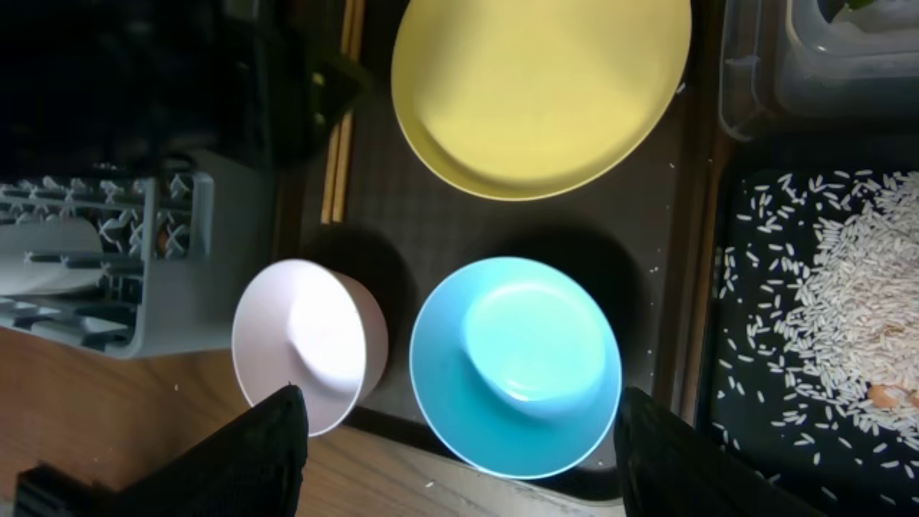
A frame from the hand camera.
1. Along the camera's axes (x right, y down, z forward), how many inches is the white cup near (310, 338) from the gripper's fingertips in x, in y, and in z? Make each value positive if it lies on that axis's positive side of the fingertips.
(-4.4, 1.1, 10.6)
